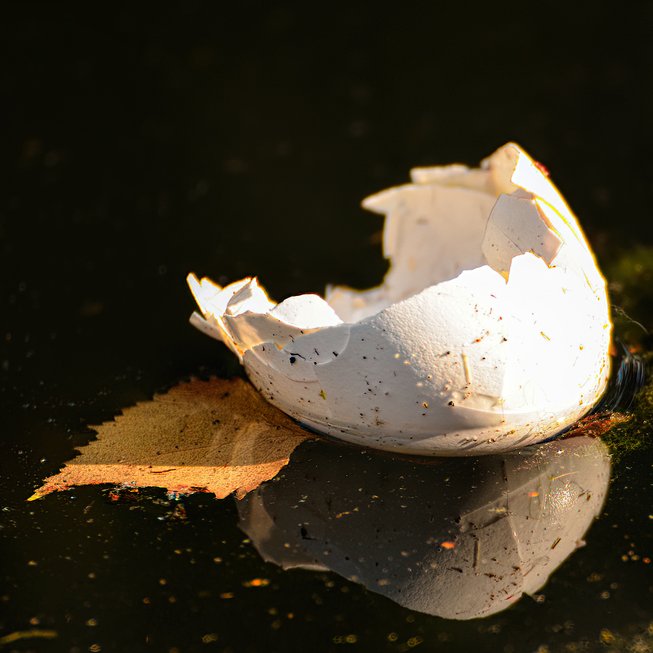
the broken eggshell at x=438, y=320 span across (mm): 49
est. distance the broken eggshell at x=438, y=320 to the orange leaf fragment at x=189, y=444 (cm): 4.3
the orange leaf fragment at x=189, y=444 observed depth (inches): 6.6
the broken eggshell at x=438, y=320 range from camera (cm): 15.1
